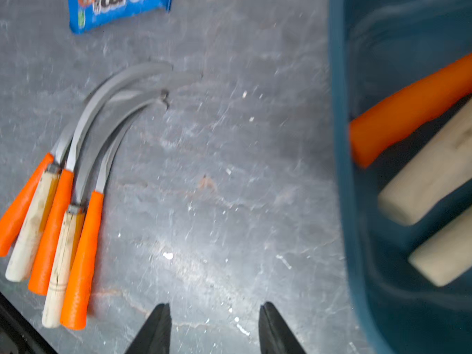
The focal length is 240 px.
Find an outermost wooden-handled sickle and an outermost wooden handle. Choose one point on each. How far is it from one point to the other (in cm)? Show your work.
Outermost wooden-handled sickle: at (72, 219), depth ≈ 26.8 cm
Outermost wooden handle: at (21, 260), depth ≈ 27.8 cm
Gap in the image plane ≈ 8.2 cm
Depth gap = 27.8 - 26.8 = 1.0 cm
Total distance = √(gap in the image plane² + depth gap²) = √(8.2² + 1.0²) = 8.3 cm
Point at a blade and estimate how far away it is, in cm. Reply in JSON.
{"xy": [145, 69], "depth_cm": 25.2}
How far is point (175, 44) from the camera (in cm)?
24.4
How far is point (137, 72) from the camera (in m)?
0.255
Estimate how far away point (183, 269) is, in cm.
24.1
